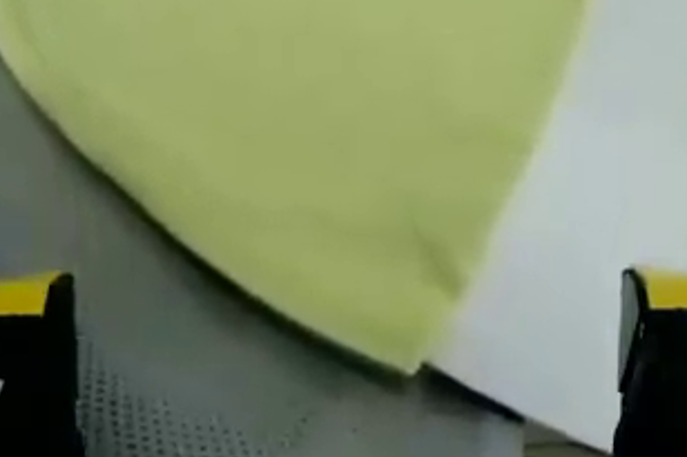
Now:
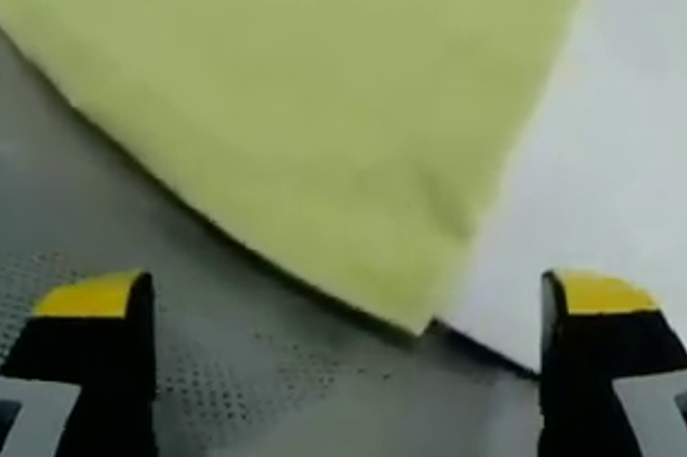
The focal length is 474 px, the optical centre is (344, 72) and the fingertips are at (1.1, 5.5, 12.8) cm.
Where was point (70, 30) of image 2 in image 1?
[77, 75]
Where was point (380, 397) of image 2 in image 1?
[369, 441]
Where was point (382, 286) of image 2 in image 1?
[376, 331]
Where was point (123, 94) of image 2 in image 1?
[126, 140]
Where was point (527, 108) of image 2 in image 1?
[515, 174]
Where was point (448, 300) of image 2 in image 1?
[440, 346]
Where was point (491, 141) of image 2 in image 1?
[480, 204]
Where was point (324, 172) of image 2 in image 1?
[323, 226]
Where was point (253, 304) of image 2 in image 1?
[249, 347]
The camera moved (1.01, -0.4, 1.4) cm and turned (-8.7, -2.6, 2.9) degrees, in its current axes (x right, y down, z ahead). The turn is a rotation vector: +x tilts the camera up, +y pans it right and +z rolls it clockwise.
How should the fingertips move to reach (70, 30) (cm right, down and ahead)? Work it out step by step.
Match in image 1: (77, 75)
Lens distortion: too large to triangulate
Estimated depth: about 23.1 cm
Right of the camera: about -15.2 cm
Down from the camera: about -2.4 cm
From the fingertips = (right, down, depth) - fingertips = (-15.2, -2.4, 23.1) - (1.1, 5.5, 12.8) = (-16.3, -7.9, 10.3) cm
Between the fingers? no
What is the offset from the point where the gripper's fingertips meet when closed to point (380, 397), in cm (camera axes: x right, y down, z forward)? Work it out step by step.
Match in image 1: (369, 441)
Lens distortion: too large to triangulate
Estimated depth: about 13.8 cm
Right of the camera: about 1.3 cm
Down from the camera: about 11.5 cm
From the fingertips = (right, down, depth) - fingertips = (1.3, 11.5, 13.8) - (1.1, 5.5, 12.8) = (0.2, 6.0, 1.0) cm
Between the fingers? no
